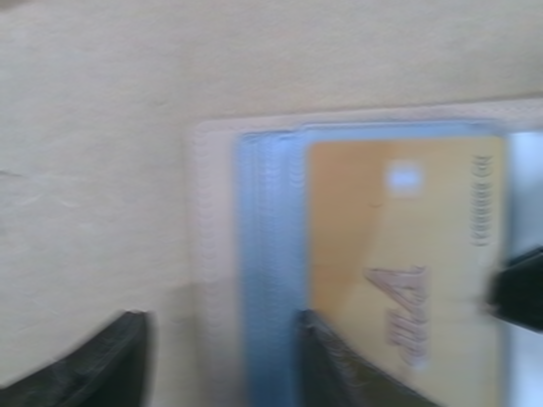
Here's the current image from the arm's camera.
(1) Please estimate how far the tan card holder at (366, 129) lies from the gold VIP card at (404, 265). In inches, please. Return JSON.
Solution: {"value_in": 1.5}
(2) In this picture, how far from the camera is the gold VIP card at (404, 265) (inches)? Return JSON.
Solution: {"value_in": 6.0}
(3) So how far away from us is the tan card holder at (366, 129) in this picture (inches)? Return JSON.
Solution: {"value_in": 6.0}
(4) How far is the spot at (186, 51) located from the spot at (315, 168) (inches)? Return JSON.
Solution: {"value_in": 2.0}
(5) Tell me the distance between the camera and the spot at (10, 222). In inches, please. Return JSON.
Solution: {"value_in": 6.4}
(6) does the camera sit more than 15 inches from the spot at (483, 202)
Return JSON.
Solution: {"value": false}
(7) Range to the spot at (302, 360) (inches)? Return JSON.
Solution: {"value_in": 5.1}
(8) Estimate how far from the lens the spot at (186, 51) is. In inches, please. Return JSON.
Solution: {"value_in": 6.3}
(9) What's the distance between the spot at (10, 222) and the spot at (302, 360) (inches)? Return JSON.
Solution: {"value_in": 3.8}
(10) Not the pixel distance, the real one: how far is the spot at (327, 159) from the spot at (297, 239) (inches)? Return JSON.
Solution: {"value_in": 0.9}
